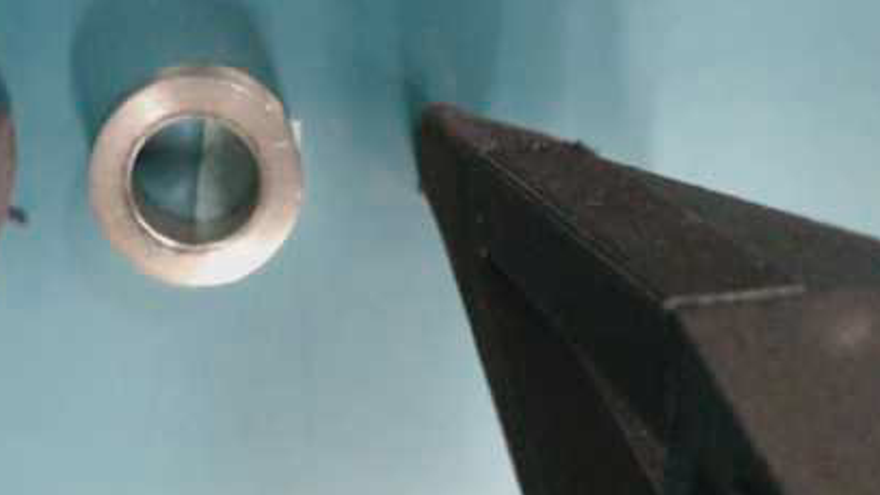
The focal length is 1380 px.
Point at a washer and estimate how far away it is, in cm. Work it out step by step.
Pixel: (165, 245)
Edge pixels: (195, 65), (195, 286)
Apparent size = 286 - 65 = 221 px
Physical size ≈ 2.2 cm
Distance from the camera = focal length · physical size / apparent size = 1380 · 2.2 / 221 = 13.7 cm
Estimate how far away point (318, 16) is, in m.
0.14
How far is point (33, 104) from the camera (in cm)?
14.1
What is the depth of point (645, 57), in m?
0.14
